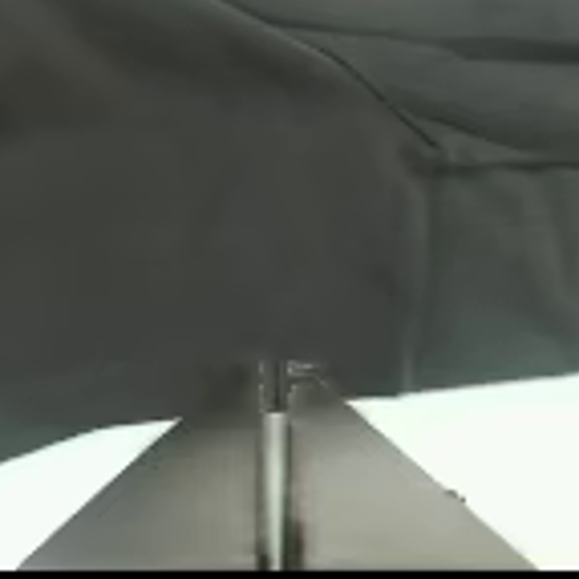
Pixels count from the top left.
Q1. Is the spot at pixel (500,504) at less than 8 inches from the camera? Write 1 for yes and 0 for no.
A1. 0

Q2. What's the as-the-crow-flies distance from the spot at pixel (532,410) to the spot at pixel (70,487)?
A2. 7.3 inches

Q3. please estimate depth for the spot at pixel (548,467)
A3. 15.5 inches

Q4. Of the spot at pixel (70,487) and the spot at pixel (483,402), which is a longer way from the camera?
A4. the spot at pixel (483,402)

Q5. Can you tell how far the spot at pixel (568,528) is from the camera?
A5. 15.8 inches

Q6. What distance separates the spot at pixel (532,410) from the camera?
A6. 15.2 inches

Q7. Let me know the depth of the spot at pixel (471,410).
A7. 14.6 inches

